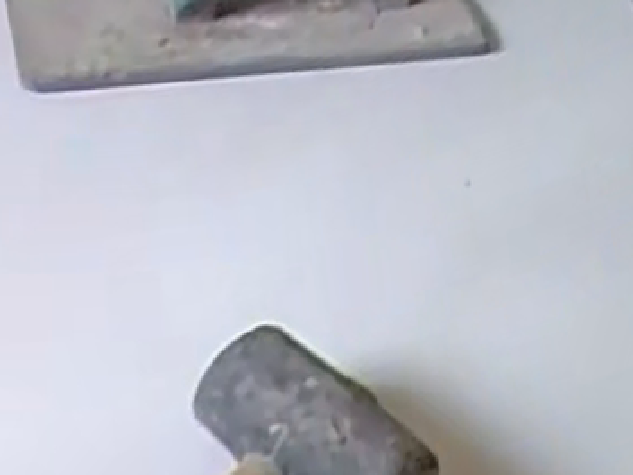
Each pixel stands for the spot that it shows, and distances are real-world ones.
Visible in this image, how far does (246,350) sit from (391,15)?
1.248 ft

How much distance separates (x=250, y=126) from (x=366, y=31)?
131 mm

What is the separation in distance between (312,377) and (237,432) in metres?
0.044

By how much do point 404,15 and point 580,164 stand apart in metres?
0.181

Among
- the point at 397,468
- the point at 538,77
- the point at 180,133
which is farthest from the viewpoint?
the point at 538,77

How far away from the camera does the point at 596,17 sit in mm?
934

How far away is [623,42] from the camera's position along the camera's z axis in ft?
3.006

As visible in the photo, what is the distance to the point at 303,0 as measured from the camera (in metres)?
0.883

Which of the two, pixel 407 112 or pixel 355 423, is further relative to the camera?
pixel 407 112

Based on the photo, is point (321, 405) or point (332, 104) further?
point (332, 104)

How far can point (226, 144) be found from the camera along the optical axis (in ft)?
2.601

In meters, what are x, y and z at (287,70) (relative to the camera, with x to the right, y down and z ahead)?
(-0.020, -0.117, 0.852)

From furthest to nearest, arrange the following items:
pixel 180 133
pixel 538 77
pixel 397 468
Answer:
pixel 538 77 → pixel 180 133 → pixel 397 468

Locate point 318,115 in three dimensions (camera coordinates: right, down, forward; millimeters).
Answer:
(1, -81, 811)

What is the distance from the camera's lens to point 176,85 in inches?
32.28

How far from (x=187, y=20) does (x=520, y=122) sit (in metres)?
0.239

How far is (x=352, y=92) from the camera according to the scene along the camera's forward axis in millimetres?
834

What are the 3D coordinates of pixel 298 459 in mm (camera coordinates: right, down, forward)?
(-8, 102, 565)

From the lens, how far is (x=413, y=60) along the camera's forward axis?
874mm

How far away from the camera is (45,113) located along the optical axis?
31.38 inches

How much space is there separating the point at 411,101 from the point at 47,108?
245 mm

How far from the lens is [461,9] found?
0.929m

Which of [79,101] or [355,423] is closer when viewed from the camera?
[355,423]
